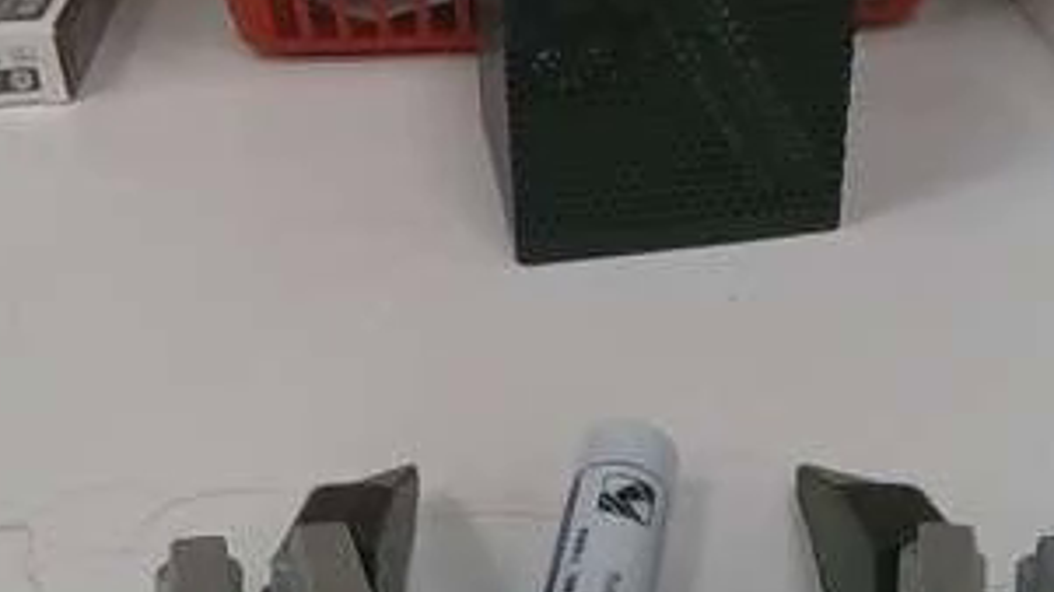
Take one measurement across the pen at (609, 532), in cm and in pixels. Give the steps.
Actual size ≈ 1.6 cm
Edges: (560, 520), (662, 545)
Size in pixels = √((662 − 560)² + (545 − 520)²) = 105 px
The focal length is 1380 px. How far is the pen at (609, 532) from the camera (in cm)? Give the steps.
Depth = focal length × actual size ÷ size in pixels = 1380 × 1.6 ÷ 105 = 21.0 cm
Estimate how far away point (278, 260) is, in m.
0.30
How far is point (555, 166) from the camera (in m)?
0.28
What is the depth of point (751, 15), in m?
0.27
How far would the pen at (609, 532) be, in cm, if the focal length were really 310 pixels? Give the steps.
Depth = focal length × actual size ÷ size in pixels = 310 × 1.6 ÷ 105 = 4.7 cm
